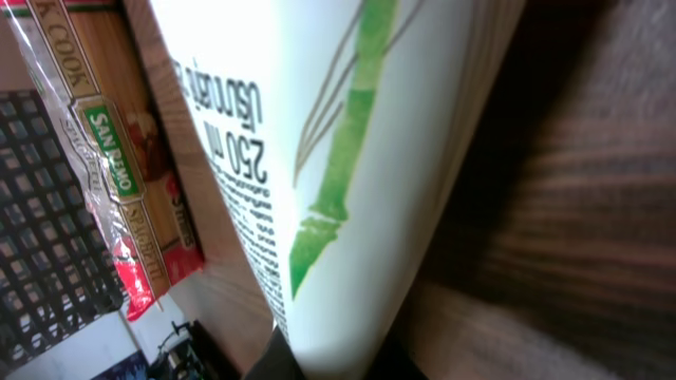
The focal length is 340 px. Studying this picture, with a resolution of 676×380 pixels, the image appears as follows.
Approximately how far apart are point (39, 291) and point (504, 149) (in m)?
0.638

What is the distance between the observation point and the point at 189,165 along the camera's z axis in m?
0.248

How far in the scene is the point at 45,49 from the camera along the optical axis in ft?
0.661

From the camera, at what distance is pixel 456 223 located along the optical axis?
87mm

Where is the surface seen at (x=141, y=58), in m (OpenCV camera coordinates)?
(-0.135, -0.091, 0.237)

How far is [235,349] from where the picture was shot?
0.376 metres

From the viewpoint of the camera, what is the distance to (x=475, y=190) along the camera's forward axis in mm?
79

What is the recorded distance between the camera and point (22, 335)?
0.477m

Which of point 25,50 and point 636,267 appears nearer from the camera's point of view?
point 636,267

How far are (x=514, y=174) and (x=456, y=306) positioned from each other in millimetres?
45

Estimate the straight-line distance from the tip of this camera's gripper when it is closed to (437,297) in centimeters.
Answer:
3.2

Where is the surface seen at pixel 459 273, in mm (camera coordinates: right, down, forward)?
(34, 23, 92)

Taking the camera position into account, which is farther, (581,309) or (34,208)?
(34,208)

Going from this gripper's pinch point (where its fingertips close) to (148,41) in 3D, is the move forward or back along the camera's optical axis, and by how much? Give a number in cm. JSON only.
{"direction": "forward", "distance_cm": 12.1}

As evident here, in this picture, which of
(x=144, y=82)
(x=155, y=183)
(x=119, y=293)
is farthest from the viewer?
(x=119, y=293)

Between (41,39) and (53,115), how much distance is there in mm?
52

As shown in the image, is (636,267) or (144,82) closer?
(636,267)

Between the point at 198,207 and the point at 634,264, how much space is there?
0.881 feet

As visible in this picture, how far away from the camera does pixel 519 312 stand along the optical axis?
83 mm

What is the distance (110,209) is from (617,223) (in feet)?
0.964

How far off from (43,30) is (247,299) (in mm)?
215

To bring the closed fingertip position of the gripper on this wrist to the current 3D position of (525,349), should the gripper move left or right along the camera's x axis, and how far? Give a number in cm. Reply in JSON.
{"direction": "right", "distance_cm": 3.6}

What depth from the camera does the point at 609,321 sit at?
0.221ft

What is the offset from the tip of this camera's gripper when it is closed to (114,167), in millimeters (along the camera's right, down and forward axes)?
(-155, -50, 145)

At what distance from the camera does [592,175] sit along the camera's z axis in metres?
0.061

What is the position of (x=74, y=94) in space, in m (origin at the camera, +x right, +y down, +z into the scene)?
(-0.164, -0.059, 0.213)

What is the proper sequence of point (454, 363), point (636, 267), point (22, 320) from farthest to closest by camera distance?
point (22, 320), point (454, 363), point (636, 267)
